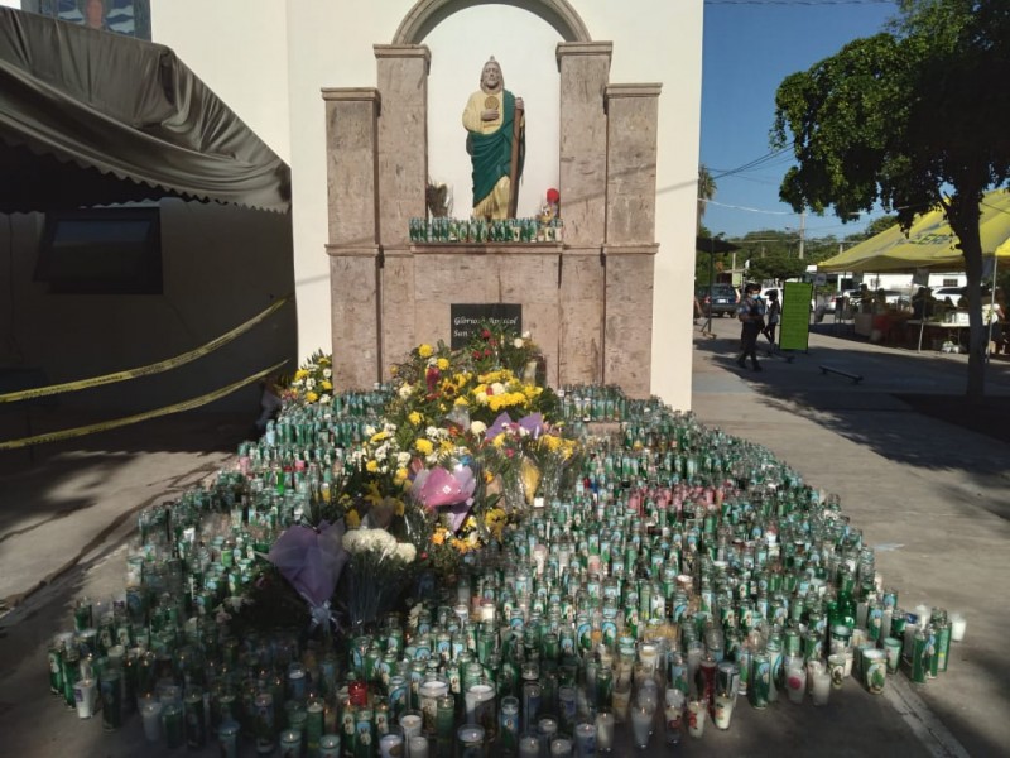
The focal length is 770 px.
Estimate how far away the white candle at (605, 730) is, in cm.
282.0
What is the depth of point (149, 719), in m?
2.88
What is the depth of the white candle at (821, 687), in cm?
316.2
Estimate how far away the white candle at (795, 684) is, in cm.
319.3
